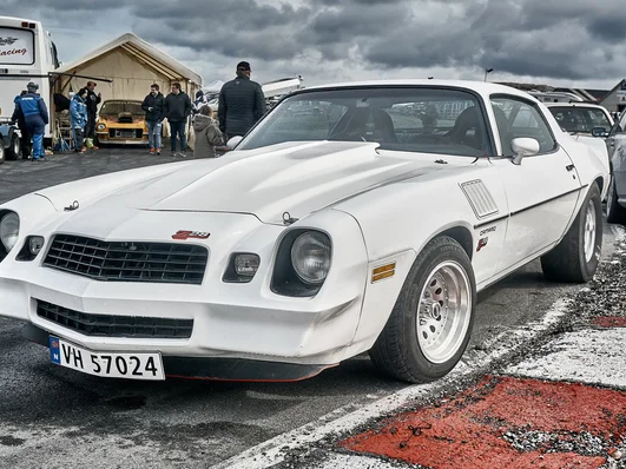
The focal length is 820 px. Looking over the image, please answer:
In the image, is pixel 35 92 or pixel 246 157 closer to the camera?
pixel 246 157

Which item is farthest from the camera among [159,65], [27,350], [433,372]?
[159,65]

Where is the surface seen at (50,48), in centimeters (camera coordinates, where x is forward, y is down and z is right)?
(2254, -511, -724)

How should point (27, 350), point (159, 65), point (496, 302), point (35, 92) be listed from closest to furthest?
point (27, 350)
point (496, 302)
point (35, 92)
point (159, 65)

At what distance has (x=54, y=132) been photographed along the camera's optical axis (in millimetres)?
23739

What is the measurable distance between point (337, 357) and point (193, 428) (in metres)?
0.65

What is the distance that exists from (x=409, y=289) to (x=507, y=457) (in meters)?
0.85

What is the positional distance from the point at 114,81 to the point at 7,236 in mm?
24099

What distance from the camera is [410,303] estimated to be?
3531 mm

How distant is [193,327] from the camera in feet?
10.5

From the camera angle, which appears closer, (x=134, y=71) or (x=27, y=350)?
(x=27, y=350)

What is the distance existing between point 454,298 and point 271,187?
1.04 metres

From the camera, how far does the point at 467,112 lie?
16.2ft

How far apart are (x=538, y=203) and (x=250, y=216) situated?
7.01 ft

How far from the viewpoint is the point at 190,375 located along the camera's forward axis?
330cm

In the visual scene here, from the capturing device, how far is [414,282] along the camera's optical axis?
3.55m

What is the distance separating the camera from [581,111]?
42.4 feet

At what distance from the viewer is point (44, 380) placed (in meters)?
3.94

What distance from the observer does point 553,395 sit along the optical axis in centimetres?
360

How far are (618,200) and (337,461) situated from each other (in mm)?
7036

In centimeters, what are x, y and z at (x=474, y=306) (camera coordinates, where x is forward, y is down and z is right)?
(405, 36, 79)

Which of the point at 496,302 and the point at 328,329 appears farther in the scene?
the point at 496,302

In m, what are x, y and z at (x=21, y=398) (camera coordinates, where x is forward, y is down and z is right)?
(3.67, 0.74, -1.31)
